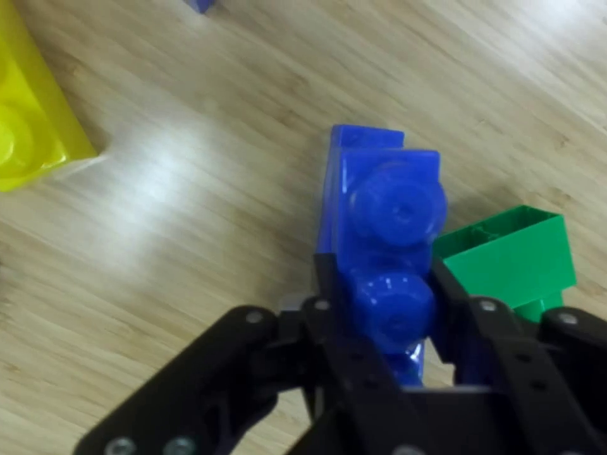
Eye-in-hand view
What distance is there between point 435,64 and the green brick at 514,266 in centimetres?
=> 11
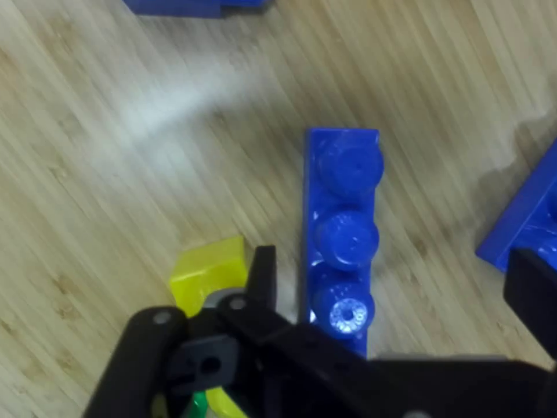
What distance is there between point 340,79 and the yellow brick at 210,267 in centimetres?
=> 10
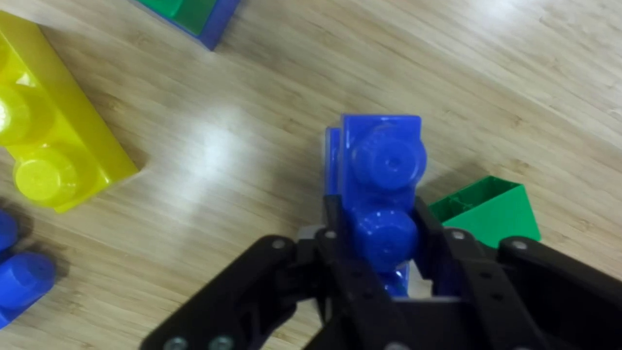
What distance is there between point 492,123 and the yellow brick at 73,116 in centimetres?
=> 24
